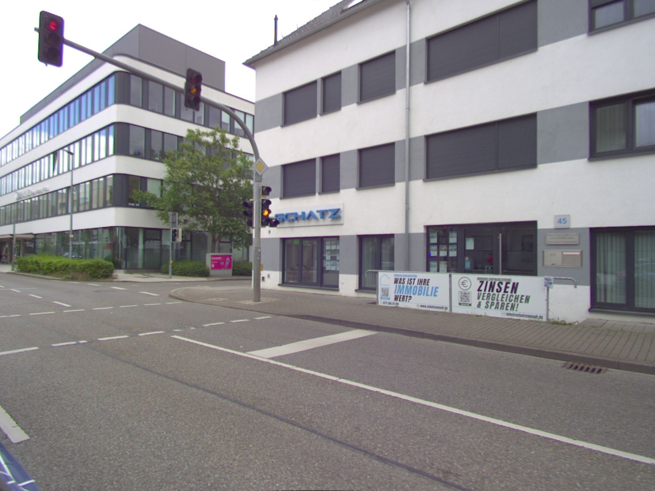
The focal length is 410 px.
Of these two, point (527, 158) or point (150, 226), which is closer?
point (527, 158)

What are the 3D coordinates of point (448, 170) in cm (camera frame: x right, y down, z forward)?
(334, -201, 1141)

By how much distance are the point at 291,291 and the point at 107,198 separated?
22061 millimetres

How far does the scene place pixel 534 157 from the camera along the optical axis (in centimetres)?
997

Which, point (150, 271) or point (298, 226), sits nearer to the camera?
point (298, 226)

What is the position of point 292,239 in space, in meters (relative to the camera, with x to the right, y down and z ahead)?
(-1.32, -0.19, 15.12)

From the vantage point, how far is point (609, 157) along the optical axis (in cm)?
978

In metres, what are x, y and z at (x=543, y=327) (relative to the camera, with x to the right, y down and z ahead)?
(4.44, 1.65, 8.53)

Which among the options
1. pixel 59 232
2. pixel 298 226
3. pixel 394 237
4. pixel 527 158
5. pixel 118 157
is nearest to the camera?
pixel 527 158

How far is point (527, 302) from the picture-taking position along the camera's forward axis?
8.74 m

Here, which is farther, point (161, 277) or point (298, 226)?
point (161, 277)

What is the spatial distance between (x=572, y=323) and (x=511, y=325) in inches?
60.6

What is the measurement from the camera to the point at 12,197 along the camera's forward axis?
153 feet

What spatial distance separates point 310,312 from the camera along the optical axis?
438 inches

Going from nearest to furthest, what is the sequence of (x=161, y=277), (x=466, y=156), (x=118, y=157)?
(x=466, y=156)
(x=118, y=157)
(x=161, y=277)

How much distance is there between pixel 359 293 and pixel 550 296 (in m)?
5.95

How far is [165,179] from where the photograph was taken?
3165 centimetres

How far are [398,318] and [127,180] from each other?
86.6 feet

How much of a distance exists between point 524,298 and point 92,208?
1293 inches

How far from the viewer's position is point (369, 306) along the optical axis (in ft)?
40.7

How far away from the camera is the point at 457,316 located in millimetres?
9671

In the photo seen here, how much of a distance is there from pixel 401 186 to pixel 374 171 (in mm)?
1227

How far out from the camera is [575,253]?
9.27 meters
